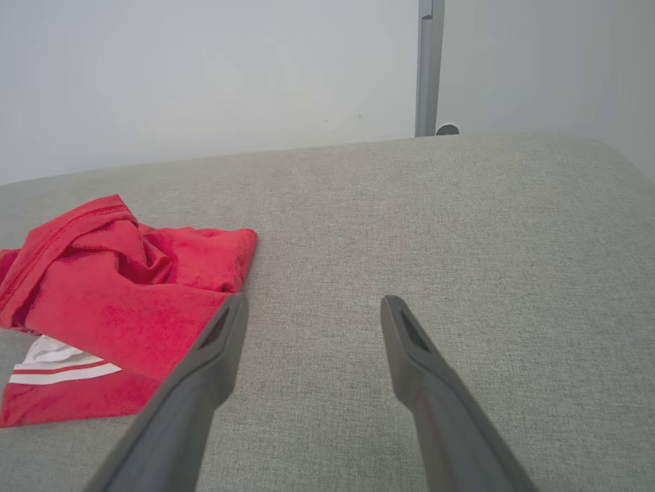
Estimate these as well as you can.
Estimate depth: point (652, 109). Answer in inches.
25.0 in
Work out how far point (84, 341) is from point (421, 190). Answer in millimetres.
318 mm
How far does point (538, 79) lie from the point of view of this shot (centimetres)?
62.8 cm
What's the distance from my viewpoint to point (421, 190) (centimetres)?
35.3 cm
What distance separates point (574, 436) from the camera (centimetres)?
18.9 cm
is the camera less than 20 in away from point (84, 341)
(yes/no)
yes
